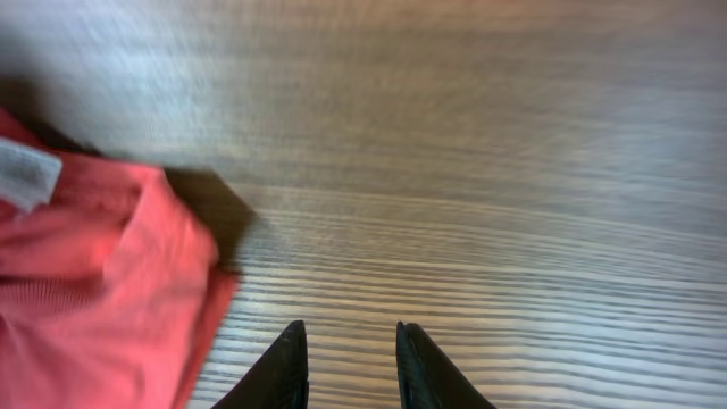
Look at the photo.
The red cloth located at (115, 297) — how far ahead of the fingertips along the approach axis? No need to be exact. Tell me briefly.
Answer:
Close to 85 millimeters.
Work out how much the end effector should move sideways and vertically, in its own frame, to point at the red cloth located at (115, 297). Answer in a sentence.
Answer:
Aligning the claw with the red cloth located at (115, 297) in the tool frame takes 132 millimeters left and 56 millimeters down.
